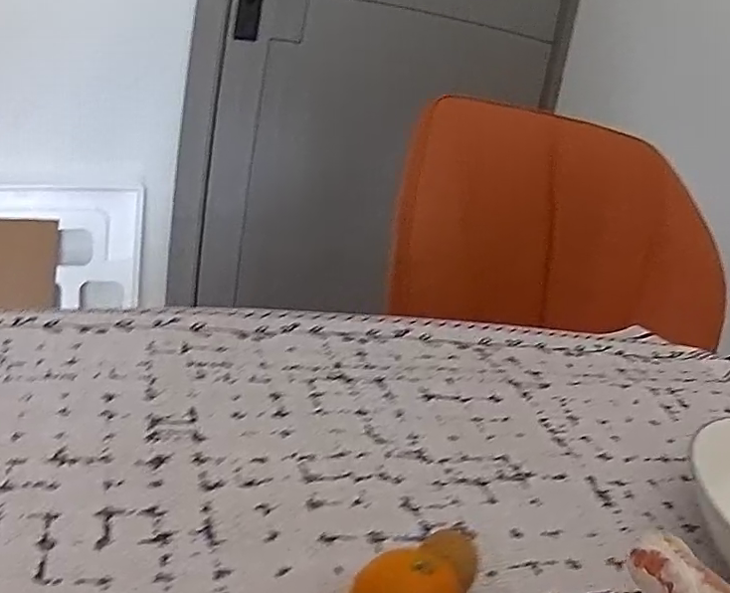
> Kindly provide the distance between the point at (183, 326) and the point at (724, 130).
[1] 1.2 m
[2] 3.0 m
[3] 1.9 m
[1] 1.2 m
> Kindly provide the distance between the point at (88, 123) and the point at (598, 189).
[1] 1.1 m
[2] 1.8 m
[1] 1.1 m
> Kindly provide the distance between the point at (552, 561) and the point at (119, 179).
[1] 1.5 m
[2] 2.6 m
[1] 1.5 m
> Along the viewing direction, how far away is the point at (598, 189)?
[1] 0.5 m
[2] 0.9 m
[2] 0.9 m
